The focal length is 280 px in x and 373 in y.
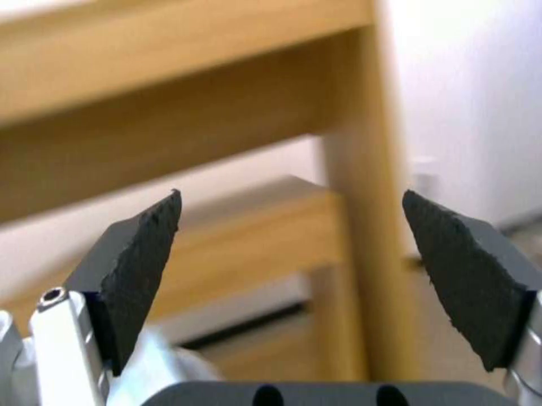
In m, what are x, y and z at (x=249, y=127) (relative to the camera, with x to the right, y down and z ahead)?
(-0.059, -0.148, 0.728)

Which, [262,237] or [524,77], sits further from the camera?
[524,77]

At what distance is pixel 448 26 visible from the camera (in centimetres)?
112.8

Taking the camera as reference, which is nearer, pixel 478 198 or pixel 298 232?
pixel 298 232

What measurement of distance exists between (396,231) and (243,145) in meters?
0.421

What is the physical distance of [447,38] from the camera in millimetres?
1134

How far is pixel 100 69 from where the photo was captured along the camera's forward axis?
0.386m

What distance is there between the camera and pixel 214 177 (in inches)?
41.95

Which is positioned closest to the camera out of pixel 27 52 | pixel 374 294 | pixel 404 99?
pixel 27 52

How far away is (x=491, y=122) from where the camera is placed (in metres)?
1.206

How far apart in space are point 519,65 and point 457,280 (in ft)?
5.111

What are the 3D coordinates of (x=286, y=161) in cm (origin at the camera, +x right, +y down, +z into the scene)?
(5.9, -12.1, 109.8)

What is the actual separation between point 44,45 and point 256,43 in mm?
290

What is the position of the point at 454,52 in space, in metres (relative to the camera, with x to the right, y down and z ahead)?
(0.769, -0.473, 1.146)

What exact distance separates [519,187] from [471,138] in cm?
32.4

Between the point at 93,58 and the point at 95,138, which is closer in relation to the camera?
the point at 93,58

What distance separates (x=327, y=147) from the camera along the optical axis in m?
0.686

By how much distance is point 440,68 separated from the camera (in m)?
1.148

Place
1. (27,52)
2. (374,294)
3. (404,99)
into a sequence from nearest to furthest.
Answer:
(27,52), (374,294), (404,99)

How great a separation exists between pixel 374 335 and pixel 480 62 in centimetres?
110.9

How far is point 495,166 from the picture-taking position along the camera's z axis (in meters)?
1.239

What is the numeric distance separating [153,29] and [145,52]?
2.8cm

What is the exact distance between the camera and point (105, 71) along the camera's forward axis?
38.7 cm
